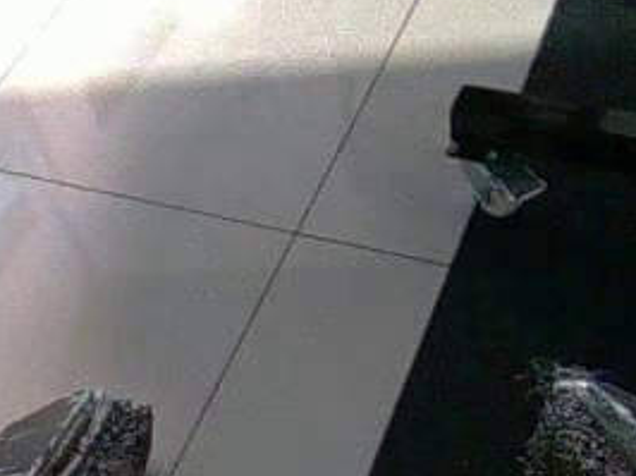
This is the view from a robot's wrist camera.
distance from camera to the point at (1,123):
126.1 centimetres
camera depth of the point at (462,259):
103.2 centimetres
the point at (266,383) camera distance:
97.1 centimetres
